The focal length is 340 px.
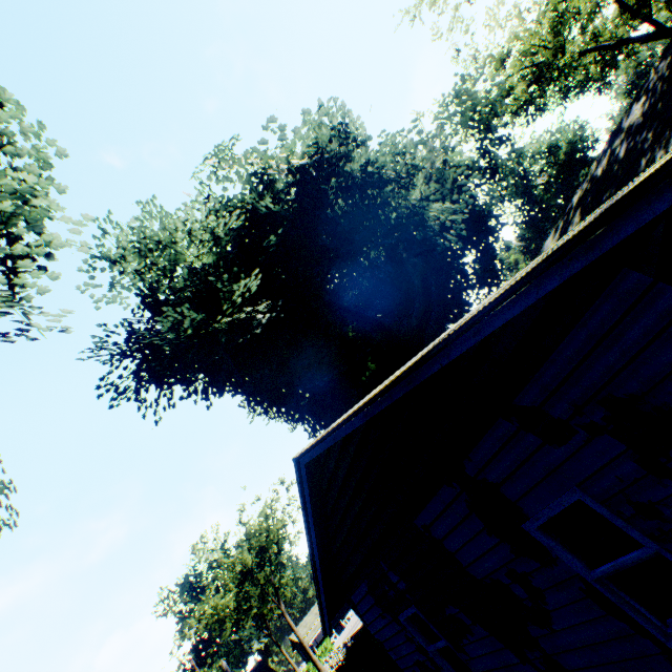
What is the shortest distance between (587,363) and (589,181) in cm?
1451

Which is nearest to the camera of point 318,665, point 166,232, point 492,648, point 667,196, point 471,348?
point 667,196

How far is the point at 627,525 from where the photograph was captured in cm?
325

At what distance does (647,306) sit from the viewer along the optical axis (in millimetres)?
2543

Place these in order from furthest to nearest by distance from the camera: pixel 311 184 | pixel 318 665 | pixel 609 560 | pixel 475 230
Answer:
pixel 318 665 > pixel 475 230 > pixel 311 184 > pixel 609 560

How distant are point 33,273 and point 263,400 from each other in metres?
19.7

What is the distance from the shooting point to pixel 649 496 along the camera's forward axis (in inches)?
119

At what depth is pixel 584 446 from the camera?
325cm

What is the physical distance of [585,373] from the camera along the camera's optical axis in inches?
118

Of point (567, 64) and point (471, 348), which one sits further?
point (567, 64)

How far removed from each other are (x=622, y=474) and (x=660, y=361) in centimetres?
120

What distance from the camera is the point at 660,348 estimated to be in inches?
102

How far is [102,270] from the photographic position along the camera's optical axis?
1908 cm

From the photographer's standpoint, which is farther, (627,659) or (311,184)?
(311,184)

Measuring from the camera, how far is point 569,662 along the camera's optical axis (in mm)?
4445

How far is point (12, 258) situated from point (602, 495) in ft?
36.7

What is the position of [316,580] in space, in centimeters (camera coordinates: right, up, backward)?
(-47, -591, -814)

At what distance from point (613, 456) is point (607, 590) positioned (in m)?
1.83

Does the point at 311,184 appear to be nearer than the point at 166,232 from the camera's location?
No

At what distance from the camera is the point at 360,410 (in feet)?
14.4

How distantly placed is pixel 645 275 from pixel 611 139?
15.0m

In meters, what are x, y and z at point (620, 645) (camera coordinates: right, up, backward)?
(3.24, -3.53, -3.83)

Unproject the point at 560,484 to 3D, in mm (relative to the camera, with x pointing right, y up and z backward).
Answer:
(2383, -1580, -3572)
